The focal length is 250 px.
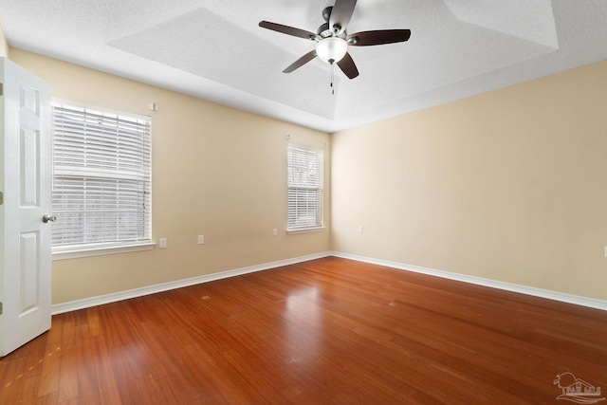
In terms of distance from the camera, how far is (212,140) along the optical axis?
363 centimetres

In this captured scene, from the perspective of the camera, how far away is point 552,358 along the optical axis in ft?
5.93

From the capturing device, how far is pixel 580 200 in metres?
2.77

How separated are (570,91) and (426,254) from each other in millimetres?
2606

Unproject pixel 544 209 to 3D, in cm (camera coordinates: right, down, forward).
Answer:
(290, 8, 298)

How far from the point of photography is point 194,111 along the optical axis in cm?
346

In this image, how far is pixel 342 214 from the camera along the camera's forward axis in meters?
5.13

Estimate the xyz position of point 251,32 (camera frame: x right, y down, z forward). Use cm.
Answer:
(-52, -172, 251)

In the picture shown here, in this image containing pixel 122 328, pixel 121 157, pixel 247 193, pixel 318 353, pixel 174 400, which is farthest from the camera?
pixel 247 193

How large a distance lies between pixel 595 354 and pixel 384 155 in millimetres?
3334

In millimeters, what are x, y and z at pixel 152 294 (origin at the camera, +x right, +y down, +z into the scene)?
(-1863, 1133, 3055)

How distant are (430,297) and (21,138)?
167 inches

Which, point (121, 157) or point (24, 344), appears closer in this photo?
point (24, 344)

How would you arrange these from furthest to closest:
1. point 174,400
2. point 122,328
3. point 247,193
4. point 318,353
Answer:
point 247,193 → point 122,328 → point 318,353 → point 174,400

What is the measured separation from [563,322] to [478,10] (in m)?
2.98

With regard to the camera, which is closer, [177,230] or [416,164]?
[177,230]

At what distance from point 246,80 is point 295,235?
2.73 metres

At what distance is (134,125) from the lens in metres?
3.01

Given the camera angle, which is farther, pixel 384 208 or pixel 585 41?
pixel 384 208

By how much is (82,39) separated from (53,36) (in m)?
0.23

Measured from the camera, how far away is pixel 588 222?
273 centimetres

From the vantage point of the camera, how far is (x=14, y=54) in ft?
7.84

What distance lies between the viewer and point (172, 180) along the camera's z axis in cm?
327
